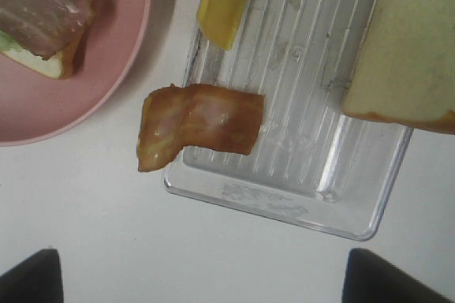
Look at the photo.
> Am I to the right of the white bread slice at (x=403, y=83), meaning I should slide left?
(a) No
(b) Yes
(a)
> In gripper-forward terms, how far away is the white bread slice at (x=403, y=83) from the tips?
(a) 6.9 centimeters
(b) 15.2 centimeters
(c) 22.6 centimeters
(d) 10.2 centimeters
(d)
